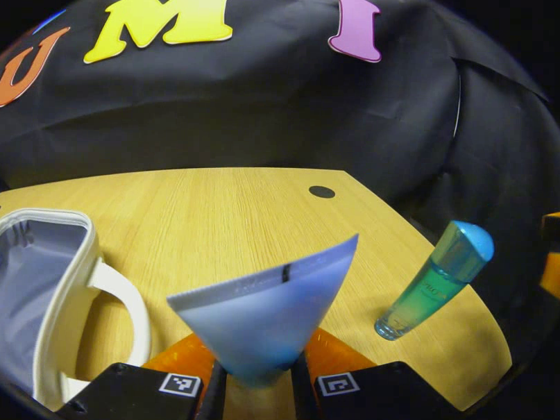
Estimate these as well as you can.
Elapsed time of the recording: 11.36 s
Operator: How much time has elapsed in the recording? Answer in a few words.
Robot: 11.36 seconds
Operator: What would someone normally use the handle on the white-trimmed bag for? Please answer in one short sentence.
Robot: It is used for holding and carrying the bag.
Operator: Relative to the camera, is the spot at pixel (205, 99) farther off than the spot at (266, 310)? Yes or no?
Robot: yes
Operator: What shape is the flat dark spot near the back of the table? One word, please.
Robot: Round
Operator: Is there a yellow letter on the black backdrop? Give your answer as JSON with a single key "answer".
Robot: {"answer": "yes"}
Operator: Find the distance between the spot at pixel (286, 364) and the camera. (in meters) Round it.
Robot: Close to 0.08 m.
